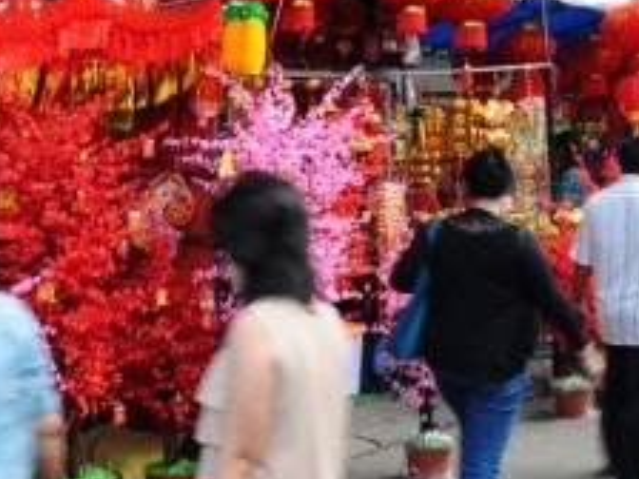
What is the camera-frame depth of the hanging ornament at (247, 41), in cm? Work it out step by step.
Edges: (246, 0), (242, 76)
Actual size parallel to the image plane ≈ 37.2 cm
Apparent size = √((246 - 242)² + (76 - 0)²) = 76 px
Focal length ≈ 1180 px
Depth = focal length · actual size / apparent size = 1180 · 37.2 / 76 = 577.6 cm
